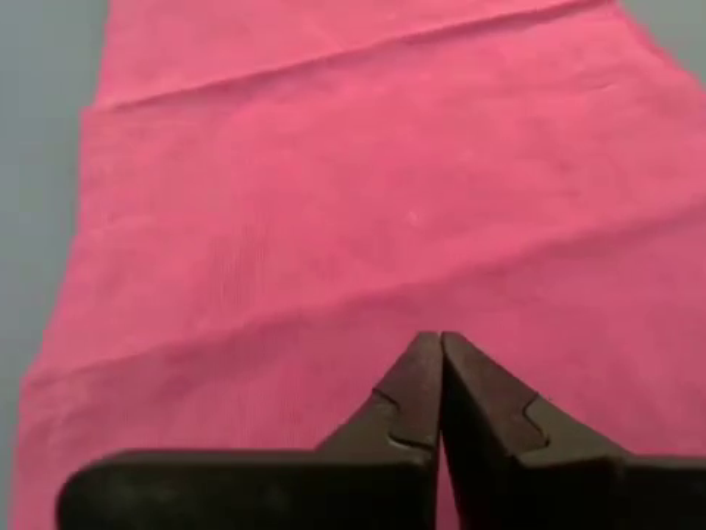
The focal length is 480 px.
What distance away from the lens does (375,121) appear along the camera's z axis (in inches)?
8.03

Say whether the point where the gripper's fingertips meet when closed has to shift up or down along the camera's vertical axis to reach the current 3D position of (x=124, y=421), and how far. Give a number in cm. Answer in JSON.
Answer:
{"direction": "down", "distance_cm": 2.9}

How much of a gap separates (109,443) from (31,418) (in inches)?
1.10

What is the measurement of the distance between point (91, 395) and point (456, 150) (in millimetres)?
153

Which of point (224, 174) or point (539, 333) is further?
point (224, 174)

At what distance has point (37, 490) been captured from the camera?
145 mm

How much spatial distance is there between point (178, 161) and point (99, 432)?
4.39 inches

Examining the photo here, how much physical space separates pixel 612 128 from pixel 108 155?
0.211m

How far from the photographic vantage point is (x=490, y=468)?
0.067m

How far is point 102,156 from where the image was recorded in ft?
0.719

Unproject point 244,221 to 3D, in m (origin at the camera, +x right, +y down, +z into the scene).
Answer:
(-0.040, -0.016, 0.186)

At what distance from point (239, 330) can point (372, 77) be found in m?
0.131

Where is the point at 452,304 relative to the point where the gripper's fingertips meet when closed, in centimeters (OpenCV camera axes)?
(1.1, -0.7, 4.4)

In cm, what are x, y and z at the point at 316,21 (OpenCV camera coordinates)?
(-1.8, -12.5, 24.8)

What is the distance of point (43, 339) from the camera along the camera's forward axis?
171mm

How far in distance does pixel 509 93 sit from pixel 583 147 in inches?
1.65

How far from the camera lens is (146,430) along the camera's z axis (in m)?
0.150

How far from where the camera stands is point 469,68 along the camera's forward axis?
21.1cm

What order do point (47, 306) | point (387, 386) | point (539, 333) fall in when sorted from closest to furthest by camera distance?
point (387, 386) → point (539, 333) → point (47, 306)

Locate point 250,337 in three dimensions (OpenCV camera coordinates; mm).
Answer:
(-32, 23, 158)

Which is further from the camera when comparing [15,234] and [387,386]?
[15,234]

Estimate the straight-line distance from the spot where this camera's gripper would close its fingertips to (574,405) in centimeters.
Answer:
5.0

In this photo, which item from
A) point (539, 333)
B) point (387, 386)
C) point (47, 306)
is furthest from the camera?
point (47, 306)

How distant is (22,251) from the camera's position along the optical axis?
0.635 ft

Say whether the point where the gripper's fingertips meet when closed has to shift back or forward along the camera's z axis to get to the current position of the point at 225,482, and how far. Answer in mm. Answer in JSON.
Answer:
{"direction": "back", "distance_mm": 71}

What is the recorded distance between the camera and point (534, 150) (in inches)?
7.09

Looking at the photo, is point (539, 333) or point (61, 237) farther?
point (61, 237)
